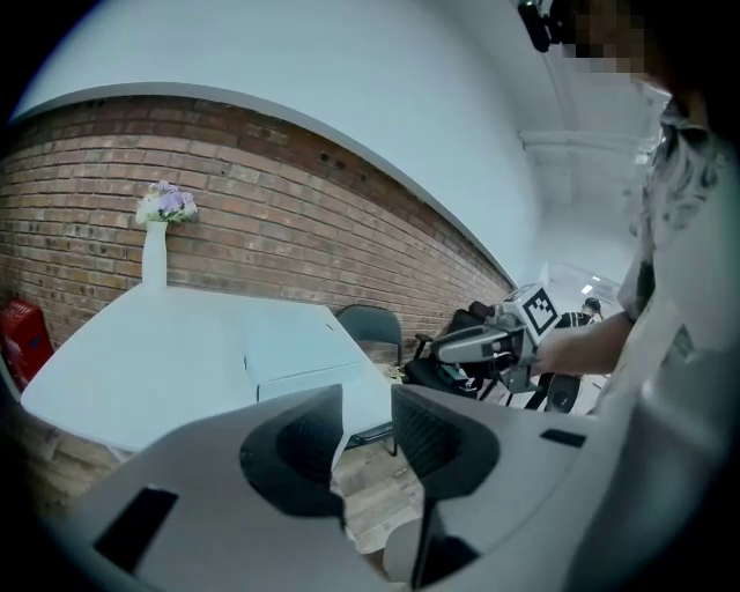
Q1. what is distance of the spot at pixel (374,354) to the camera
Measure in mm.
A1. The depth is 1198 millimetres.

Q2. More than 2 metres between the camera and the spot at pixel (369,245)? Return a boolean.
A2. False

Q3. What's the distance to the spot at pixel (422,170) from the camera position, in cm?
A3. That's 70.7 centimetres.

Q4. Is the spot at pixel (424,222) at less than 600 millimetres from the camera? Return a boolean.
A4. False

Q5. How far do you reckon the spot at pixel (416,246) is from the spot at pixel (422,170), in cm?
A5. It's about 44.5 centimetres.

